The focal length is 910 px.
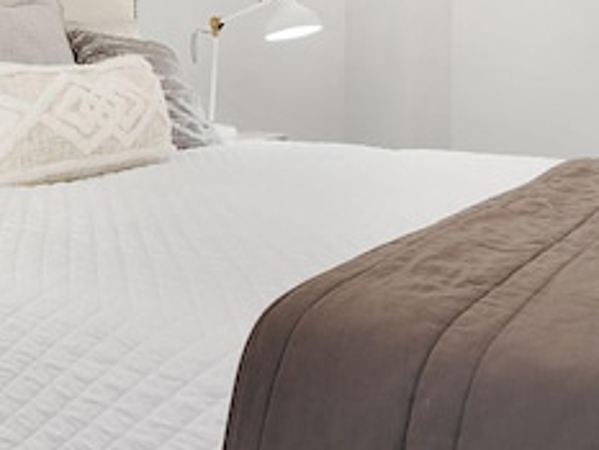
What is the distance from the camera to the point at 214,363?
904mm

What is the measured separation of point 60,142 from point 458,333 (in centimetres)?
123

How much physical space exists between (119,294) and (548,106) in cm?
373

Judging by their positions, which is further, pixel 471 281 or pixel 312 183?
pixel 312 183

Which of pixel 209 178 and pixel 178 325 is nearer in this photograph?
pixel 178 325

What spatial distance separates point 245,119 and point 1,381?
275cm

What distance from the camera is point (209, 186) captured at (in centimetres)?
178

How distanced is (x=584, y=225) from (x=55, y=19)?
4.77ft

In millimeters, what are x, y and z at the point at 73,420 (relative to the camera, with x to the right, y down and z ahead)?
(-240, 203, 978)

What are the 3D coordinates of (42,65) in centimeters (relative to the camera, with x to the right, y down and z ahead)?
(-59, -36, 201)

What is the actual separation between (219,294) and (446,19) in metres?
3.79

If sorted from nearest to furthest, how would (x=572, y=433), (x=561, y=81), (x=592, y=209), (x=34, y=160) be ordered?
(x=572, y=433) < (x=592, y=209) < (x=34, y=160) < (x=561, y=81)

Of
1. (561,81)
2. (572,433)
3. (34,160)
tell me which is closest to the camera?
(572,433)

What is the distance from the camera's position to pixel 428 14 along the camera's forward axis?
4.33 metres

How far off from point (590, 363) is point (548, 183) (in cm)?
105

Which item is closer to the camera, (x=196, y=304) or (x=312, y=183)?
(x=196, y=304)

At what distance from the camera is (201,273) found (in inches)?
43.0

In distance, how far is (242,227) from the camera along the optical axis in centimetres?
135

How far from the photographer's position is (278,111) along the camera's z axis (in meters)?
3.91

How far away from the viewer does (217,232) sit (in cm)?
132

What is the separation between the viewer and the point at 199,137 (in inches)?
96.2

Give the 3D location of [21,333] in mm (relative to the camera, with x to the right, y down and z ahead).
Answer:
(-315, 121, 1034)

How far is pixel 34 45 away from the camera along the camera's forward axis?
211cm
